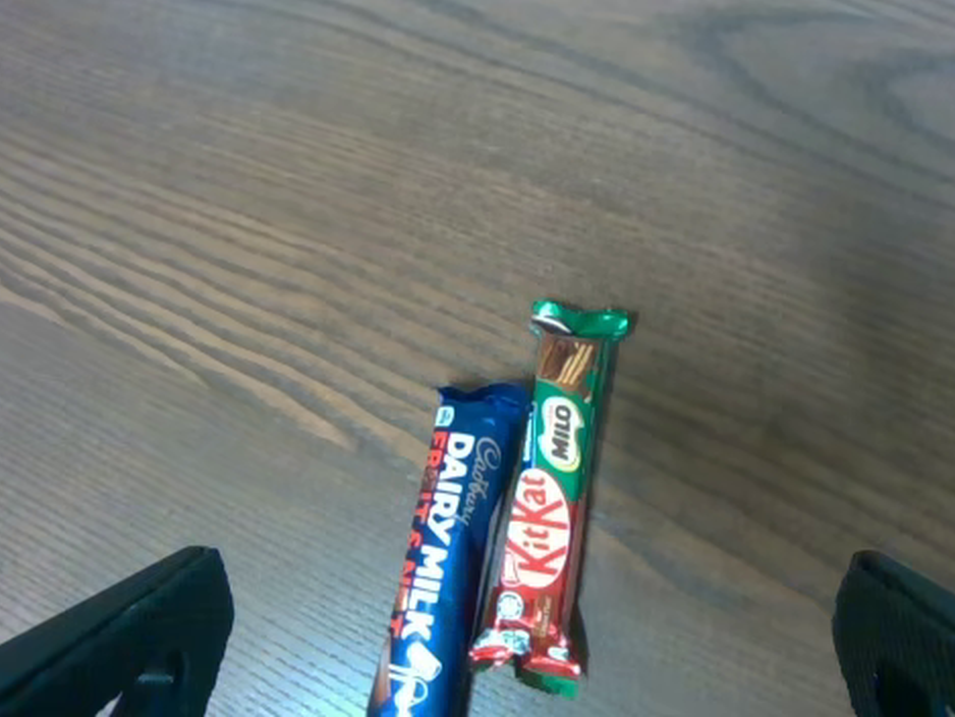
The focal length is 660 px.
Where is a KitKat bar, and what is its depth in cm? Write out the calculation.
Pixel: (524, 638)
Endpoints: (523, 677), (589, 312)
Span in pixels = sqrt((589 - 523)^2 + (677 - 312)^2) = 371 px
Actual span ≈ 13.7 cm
Distance from the camera = focal length * actual span / span in pixels = 660 * 13.7 / 371 = 24.4 cm
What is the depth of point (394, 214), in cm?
31.0
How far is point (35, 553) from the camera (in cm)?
27.1
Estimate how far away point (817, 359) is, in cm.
26.8
